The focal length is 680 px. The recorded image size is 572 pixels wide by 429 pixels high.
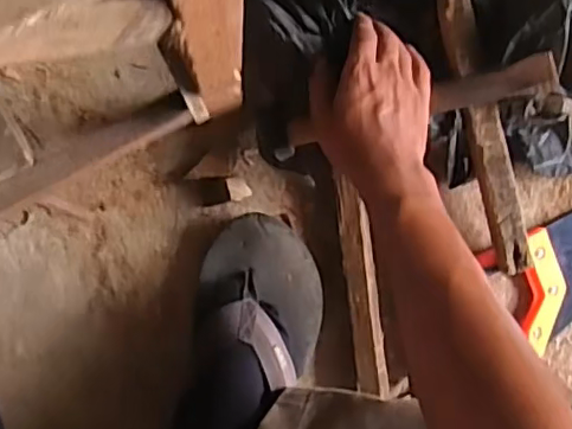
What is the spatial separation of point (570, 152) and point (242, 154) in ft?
0.981

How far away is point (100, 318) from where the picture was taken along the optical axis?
1.942 feet

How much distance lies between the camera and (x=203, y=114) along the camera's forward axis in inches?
18.29

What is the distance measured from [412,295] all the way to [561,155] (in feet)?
0.874

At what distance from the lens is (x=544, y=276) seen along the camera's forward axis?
62.0 cm

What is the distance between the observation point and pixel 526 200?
0.633m

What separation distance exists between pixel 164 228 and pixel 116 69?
144 millimetres

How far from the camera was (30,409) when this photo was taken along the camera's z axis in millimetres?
582

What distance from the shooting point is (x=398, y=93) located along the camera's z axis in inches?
20.13

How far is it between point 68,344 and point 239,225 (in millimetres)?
180

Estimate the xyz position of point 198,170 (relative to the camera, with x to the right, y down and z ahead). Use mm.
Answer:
(-73, -37, 578)

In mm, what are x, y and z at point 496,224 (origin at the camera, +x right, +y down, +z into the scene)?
(186, 9, 583)

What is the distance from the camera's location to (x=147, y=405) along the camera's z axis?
595mm

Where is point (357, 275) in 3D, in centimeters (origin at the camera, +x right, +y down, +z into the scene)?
(6.3, 5.3, 58.1)

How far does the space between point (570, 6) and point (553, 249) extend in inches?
8.56

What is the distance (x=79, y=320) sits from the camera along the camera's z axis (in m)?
0.590

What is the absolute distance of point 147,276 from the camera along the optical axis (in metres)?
0.595

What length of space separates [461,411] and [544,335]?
29.5cm
